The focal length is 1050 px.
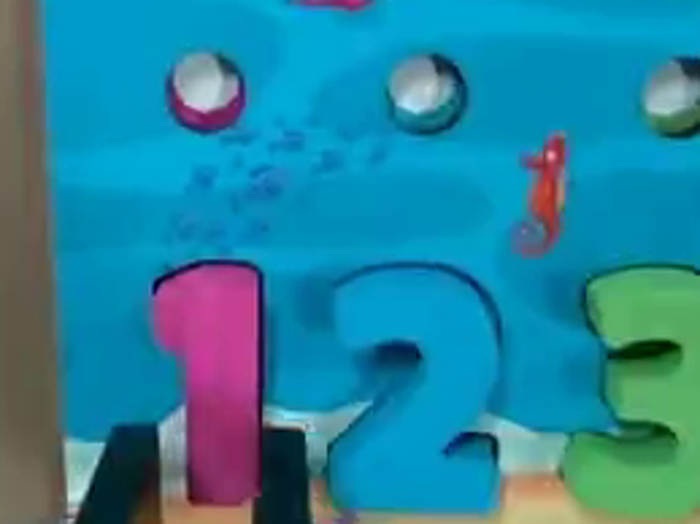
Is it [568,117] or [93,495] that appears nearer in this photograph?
[93,495]

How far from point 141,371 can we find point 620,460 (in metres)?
0.08

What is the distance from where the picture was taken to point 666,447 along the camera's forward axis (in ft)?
0.56

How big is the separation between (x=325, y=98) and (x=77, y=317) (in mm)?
53

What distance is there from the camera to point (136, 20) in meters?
0.15

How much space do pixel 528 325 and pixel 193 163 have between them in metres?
0.06

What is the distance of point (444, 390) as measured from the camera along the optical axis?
16.5cm

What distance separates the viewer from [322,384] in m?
0.17

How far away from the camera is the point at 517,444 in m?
0.17

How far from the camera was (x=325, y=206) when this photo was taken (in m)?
0.16

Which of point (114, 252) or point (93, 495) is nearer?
point (93, 495)

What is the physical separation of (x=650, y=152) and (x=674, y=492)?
5.3 centimetres

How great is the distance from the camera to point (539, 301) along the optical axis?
167 millimetres

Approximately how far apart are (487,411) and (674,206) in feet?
0.14

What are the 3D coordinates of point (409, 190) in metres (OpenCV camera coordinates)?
(0.009, -0.011, 0.160)

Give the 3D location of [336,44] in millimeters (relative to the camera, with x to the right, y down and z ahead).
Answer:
(-2, -32, 153)

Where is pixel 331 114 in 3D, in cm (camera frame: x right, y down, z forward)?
(-0.3, -2.2, 15.6)

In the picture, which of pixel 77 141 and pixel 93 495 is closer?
pixel 93 495

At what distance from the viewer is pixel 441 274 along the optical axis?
0.534ft

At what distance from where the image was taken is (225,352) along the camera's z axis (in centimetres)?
16.3

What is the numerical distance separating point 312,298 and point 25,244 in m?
0.05
